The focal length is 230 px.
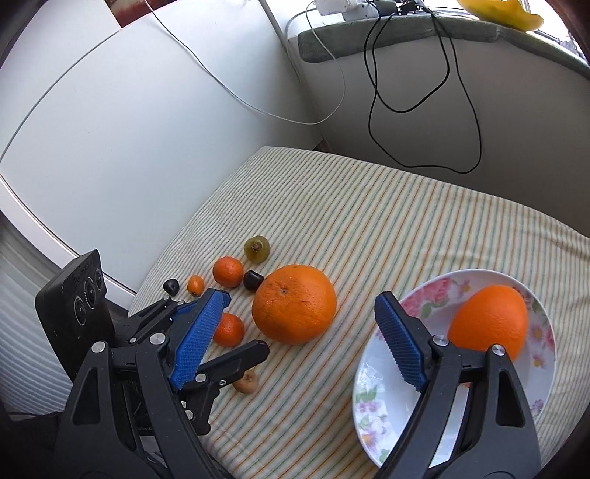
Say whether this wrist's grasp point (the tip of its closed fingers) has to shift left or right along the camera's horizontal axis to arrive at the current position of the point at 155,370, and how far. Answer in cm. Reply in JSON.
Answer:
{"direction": "left", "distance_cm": 4.7}

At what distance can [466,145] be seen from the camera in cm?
33.8

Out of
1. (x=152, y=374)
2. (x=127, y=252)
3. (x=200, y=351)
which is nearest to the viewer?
(x=152, y=374)

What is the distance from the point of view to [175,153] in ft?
1.168

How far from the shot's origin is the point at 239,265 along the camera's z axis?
26.5 centimetres

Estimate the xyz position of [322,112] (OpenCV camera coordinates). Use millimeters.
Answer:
(67, -309, 525)

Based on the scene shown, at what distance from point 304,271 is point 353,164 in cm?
19.9

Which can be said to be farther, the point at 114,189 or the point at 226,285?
the point at 114,189

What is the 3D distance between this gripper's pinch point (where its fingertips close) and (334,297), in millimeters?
64

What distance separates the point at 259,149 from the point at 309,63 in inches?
9.54

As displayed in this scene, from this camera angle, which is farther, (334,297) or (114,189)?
(114,189)

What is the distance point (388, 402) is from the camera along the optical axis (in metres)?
0.125

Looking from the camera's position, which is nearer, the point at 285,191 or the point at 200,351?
the point at 200,351

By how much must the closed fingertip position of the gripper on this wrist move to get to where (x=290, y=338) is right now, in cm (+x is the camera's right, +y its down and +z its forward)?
(-0.6, 4.8, 3.9)

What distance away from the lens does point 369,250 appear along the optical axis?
9.11 inches

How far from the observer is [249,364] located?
13.0 centimetres

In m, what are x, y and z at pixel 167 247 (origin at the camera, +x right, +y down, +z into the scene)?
(-0.251, 0.027, 0.390)

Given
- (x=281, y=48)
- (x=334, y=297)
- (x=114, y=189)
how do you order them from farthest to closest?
(x=281, y=48) > (x=114, y=189) > (x=334, y=297)

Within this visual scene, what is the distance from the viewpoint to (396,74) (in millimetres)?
317

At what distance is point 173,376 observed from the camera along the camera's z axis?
0.056 meters

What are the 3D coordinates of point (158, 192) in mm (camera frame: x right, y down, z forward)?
(-253, -75, 356)

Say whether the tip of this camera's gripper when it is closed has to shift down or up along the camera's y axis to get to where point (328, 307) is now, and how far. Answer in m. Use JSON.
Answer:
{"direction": "down", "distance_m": 0.023}

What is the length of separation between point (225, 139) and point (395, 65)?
365 mm

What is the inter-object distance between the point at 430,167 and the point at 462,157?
0.088m

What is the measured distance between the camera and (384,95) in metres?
0.376

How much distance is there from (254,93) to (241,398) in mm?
530
